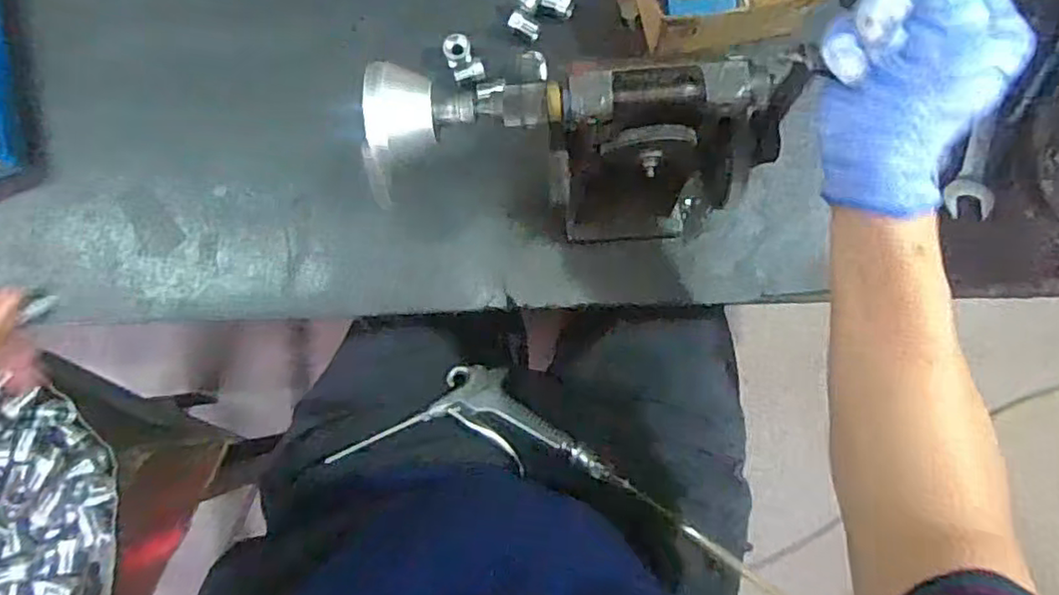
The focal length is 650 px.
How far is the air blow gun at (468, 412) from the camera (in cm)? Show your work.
Endpoints: (323, 459), (611, 472)
True span ≈ 25.5 cm
Span in the image = √((611 - 323)² + (472 - 459)²) = 288 px
Depth = focal length · true span / span in the image = 650 · 25.5 / 288 = 57.6 cm
